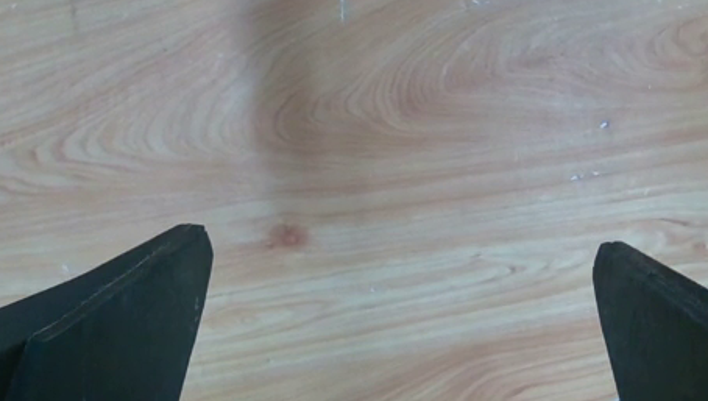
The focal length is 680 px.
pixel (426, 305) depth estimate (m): 0.304
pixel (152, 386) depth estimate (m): 0.123
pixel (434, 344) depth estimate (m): 0.310
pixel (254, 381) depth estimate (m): 0.314
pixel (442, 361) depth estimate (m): 0.313
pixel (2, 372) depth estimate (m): 0.079
